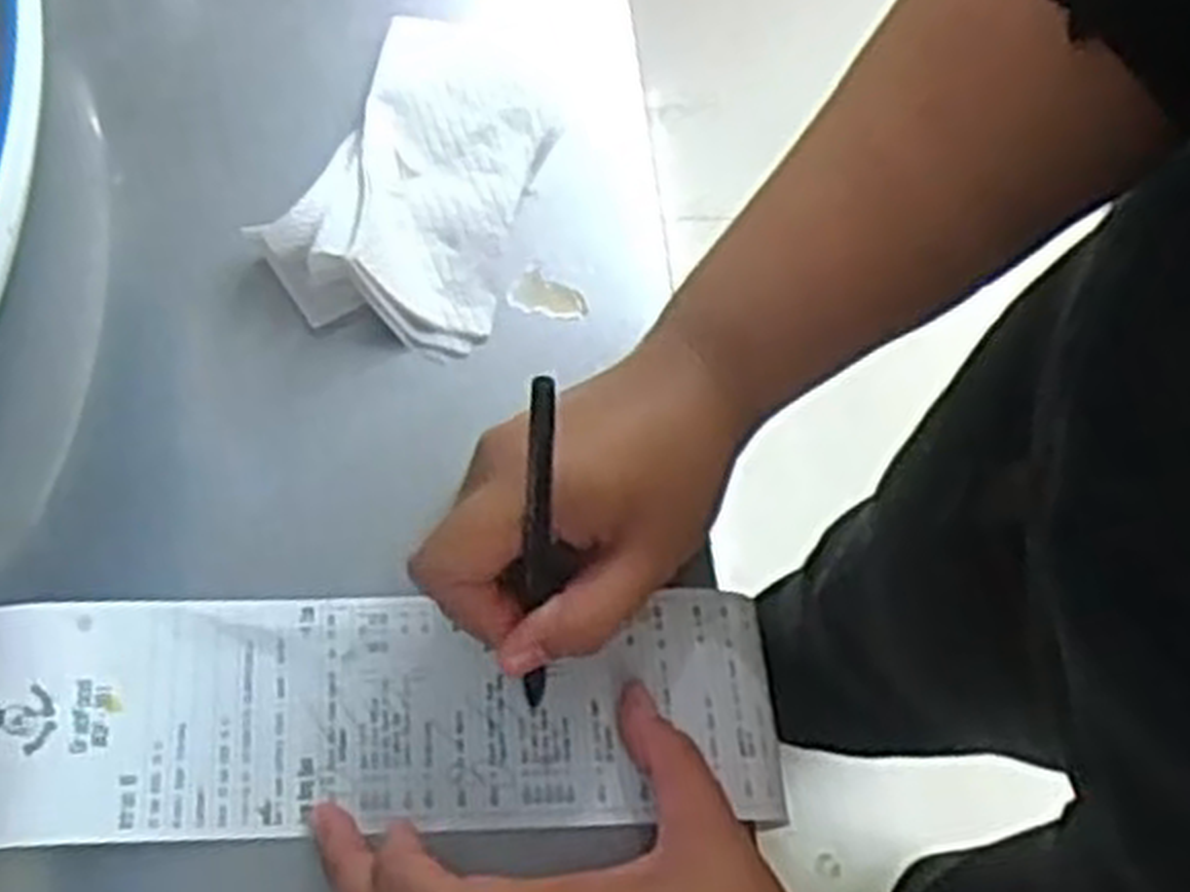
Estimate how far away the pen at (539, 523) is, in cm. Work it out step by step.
Edge pixels: (541, 376), (531, 709)
Physical size across the line of sight ≈ 10.7 cm
Apparent size = sqrt((541 - 531)^2 + (709 - 376)^2) = 333 px
Focal length ≈ 1290 px
Depth = focal length * physical size / apparent size = 1290 * 10.7 / 333 = 41.5 cm
